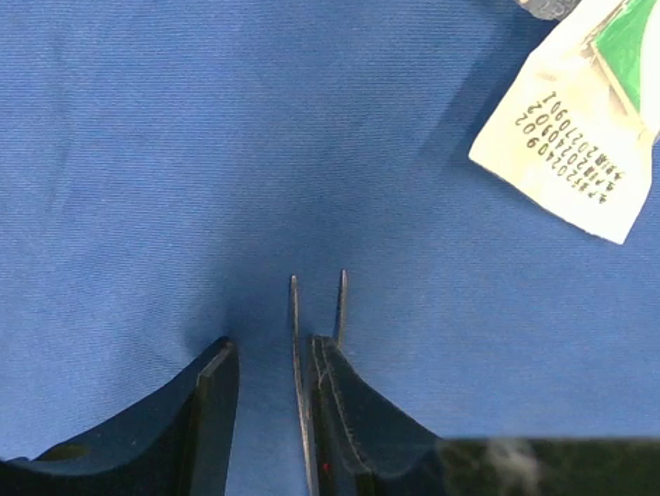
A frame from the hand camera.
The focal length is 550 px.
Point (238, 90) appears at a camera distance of 13.5 centimetres.
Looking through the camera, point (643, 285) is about 15.7 centimetres away.
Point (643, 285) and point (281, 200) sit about 10.3 centimetres from each other.
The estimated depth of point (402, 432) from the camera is 8.1 centimetres.
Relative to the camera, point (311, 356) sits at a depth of 13.8 centimetres.
